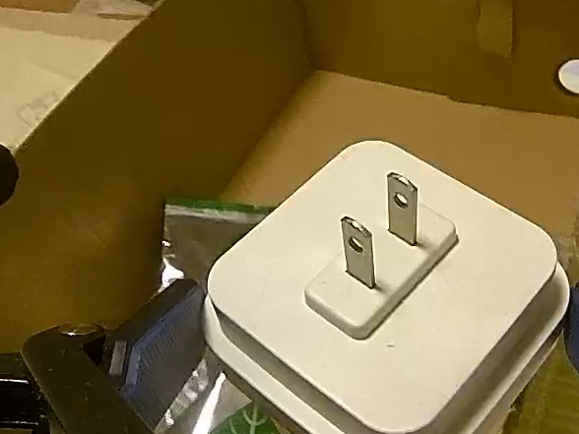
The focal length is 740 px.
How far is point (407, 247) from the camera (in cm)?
12.5
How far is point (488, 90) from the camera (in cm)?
43.7
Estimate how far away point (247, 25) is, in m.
0.410
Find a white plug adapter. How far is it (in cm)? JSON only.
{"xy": [391, 308], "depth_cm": 11.9}
